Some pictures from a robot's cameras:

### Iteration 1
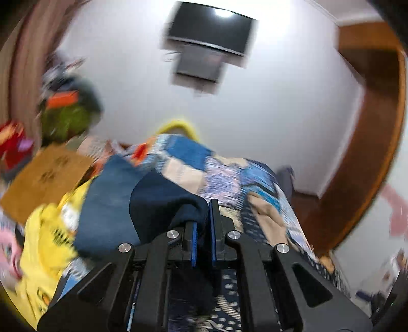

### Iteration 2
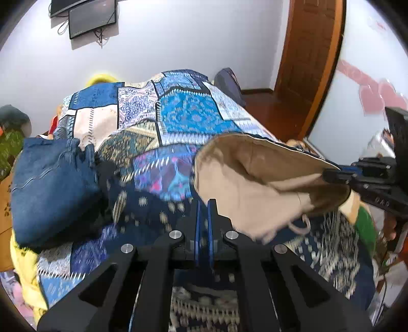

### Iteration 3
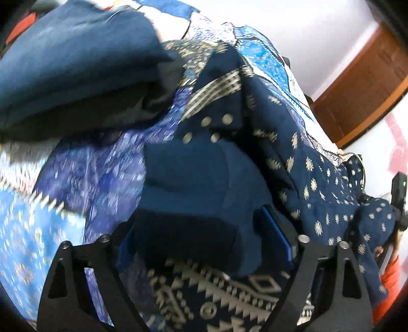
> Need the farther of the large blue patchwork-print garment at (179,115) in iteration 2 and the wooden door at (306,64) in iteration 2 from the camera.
Of the pair the large blue patchwork-print garment at (179,115) in iteration 2 and the wooden door at (306,64) in iteration 2, the one farther out is the wooden door.
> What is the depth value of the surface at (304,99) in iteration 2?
The surface at (304,99) in iteration 2 appears at a camera distance of 1.5 meters.

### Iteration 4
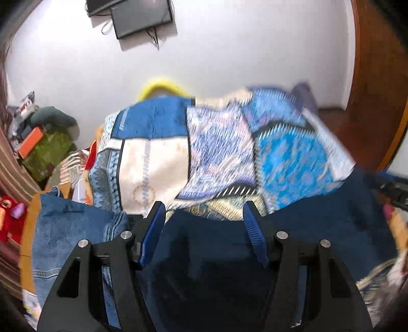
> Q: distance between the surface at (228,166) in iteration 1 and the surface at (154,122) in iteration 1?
Between the surface at (228,166) in iteration 1 and the surface at (154,122) in iteration 1, the distance is 0.9 meters.
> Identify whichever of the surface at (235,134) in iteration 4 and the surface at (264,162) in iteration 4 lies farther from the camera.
Of the surface at (235,134) in iteration 4 and the surface at (264,162) in iteration 4, the one with the larger depth is the surface at (235,134) in iteration 4.

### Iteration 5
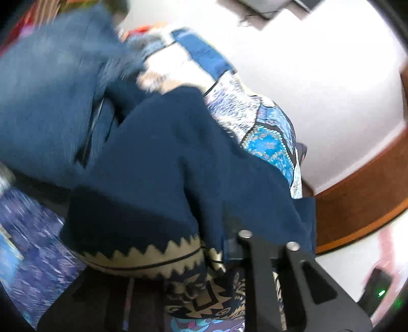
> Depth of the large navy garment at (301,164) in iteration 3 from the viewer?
The depth at the large navy garment at (301,164) in iteration 3 is 0.1 meters.
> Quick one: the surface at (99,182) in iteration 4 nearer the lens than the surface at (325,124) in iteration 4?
yes
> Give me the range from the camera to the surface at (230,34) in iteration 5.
The z-distance from the camera to the surface at (230,34) in iteration 5 is 0.8 meters.
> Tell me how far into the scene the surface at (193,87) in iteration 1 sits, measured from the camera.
The surface at (193,87) in iteration 1 sits 1.2 meters from the camera.
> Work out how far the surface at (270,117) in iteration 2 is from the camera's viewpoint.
The image puts the surface at (270,117) in iteration 2 at a depth of 1.5 meters.
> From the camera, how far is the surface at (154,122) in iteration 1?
Measured from the camera, the surface at (154,122) in iteration 1 is 1.3 meters away.
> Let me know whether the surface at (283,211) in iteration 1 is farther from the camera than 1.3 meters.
no
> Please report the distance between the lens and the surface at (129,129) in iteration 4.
Seen from the camera, the surface at (129,129) in iteration 4 lies at a depth of 0.4 meters.
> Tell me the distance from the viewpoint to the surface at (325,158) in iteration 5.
The surface at (325,158) in iteration 5 sits 1.4 meters from the camera.
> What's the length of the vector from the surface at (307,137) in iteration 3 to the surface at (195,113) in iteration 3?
The Euclidean distance from the surface at (307,137) in iteration 3 to the surface at (195,113) in iteration 3 measures 0.2 meters.
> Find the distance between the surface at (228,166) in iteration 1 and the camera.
Measured from the camera, the surface at (228,166) in iteration 1 is 0.7 meters away.
